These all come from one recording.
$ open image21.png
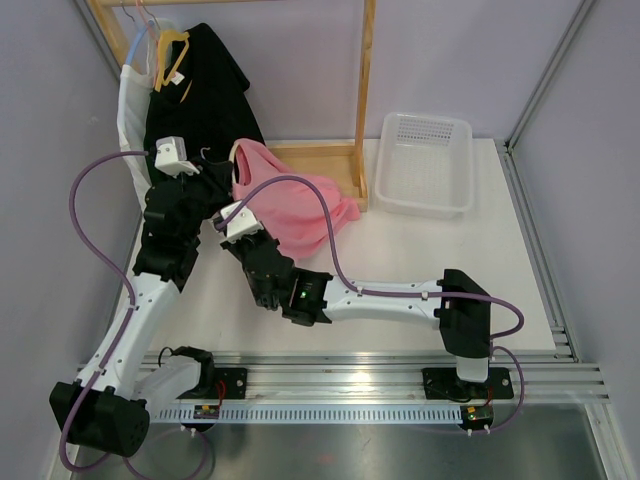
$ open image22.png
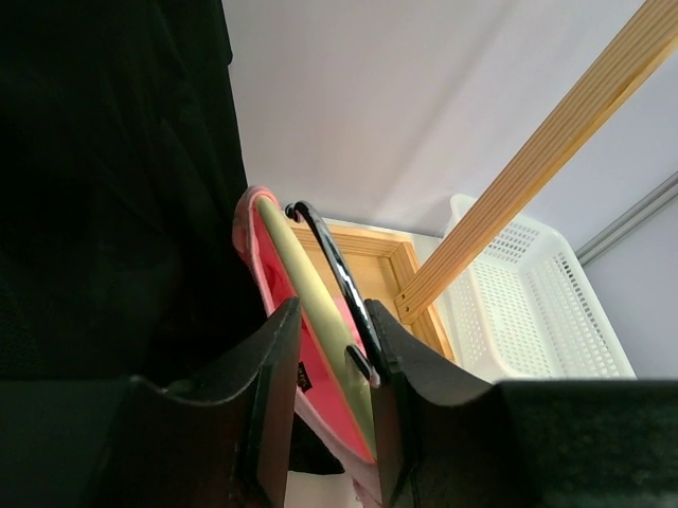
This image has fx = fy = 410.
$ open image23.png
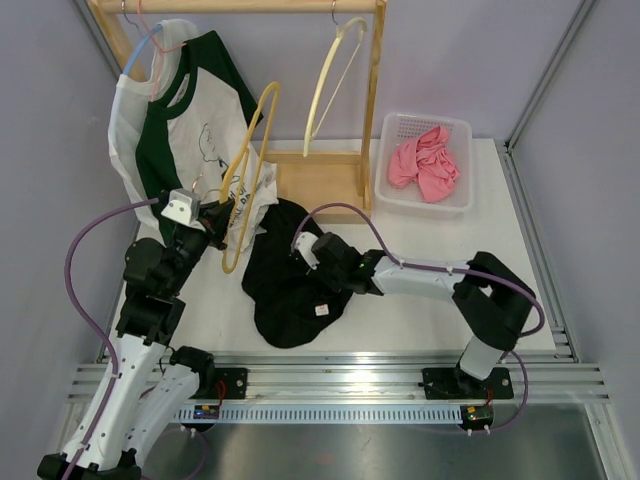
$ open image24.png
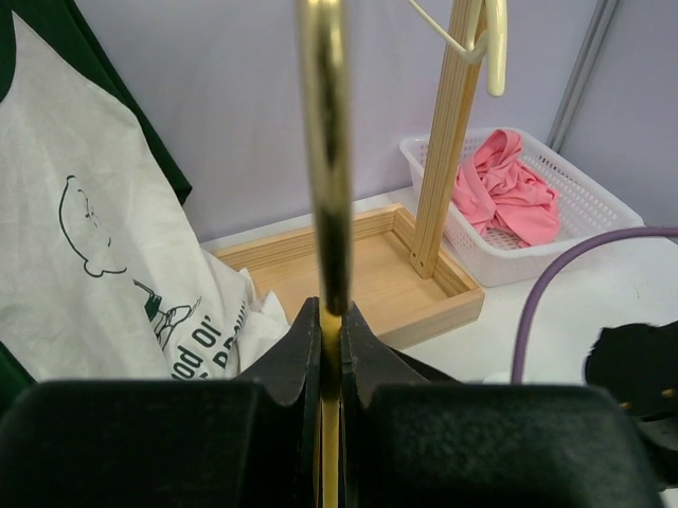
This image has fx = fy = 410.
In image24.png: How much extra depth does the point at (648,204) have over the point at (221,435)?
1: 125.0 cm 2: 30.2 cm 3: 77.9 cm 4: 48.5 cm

3

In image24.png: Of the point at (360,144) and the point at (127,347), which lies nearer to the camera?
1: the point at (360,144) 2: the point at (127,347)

2

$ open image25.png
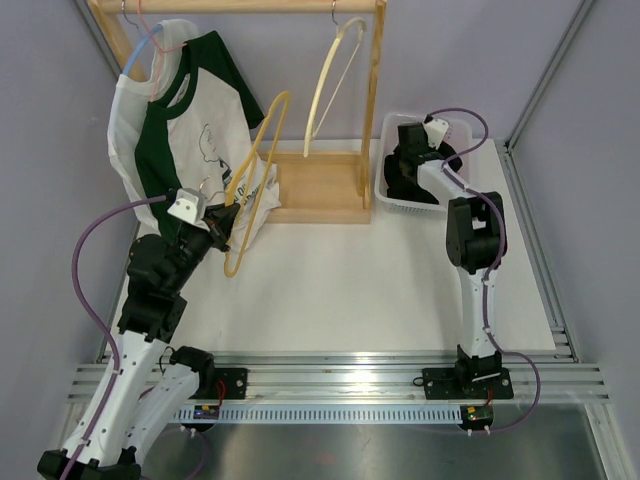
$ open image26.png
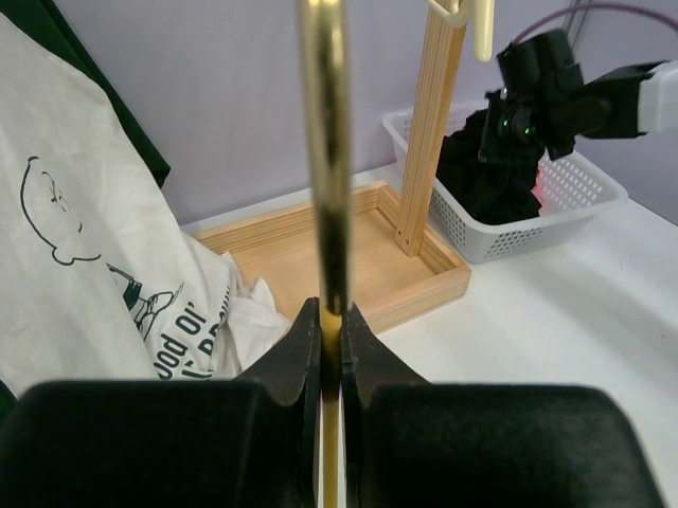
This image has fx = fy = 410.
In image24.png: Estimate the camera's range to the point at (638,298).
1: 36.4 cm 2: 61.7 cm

2

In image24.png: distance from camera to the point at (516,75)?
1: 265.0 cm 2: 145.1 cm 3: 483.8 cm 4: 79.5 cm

4

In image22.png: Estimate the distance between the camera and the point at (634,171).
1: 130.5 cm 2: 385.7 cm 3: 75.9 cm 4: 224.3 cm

3

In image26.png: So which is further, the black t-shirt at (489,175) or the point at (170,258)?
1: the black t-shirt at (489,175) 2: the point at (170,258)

1

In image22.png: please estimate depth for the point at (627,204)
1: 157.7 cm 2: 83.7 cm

2

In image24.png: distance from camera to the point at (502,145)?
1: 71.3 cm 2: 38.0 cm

1

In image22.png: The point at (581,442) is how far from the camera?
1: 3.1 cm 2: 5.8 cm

1

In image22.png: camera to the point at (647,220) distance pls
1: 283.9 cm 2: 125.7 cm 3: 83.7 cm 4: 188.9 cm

3

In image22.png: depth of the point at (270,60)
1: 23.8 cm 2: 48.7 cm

2

